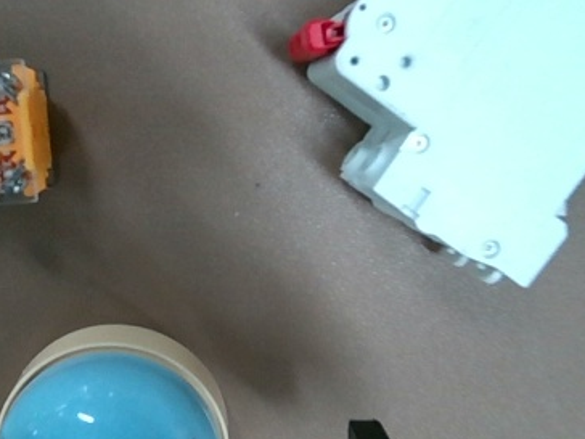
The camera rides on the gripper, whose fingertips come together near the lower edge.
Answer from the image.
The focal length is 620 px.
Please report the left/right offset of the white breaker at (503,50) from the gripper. 74 mm right, roughly.
